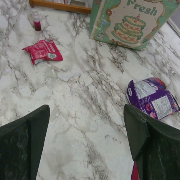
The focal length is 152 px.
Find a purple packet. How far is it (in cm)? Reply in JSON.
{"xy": [152, 97], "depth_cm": 39.1}
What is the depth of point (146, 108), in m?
0.39
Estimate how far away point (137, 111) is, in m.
0.12
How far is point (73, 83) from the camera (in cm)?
42.1
